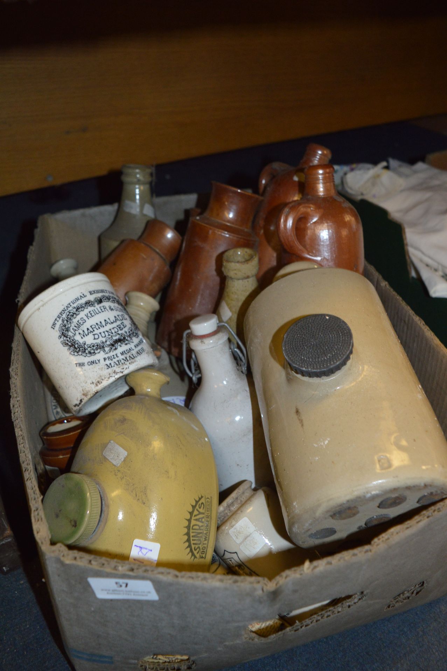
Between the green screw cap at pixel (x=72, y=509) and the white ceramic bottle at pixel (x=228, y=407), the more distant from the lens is the white ceramic bottle.
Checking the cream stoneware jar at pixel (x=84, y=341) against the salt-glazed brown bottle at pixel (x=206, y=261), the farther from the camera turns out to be the salt-glazed brown bottle.
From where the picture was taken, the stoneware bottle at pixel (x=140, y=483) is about 65.3 cm away.
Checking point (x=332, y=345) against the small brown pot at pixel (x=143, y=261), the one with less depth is point (x=332, y=345).
